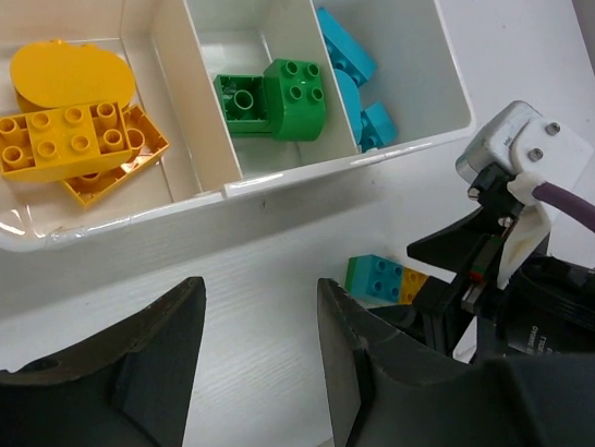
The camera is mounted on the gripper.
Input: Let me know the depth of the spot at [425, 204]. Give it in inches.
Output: 15.7 in
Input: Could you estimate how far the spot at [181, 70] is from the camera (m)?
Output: 0.259 m
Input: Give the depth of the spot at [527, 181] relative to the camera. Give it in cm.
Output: 18.8 cm
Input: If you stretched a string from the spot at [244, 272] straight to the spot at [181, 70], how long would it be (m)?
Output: 0.137 m
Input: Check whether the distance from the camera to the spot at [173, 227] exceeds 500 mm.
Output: nope
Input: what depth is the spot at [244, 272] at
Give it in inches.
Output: 11.7 in
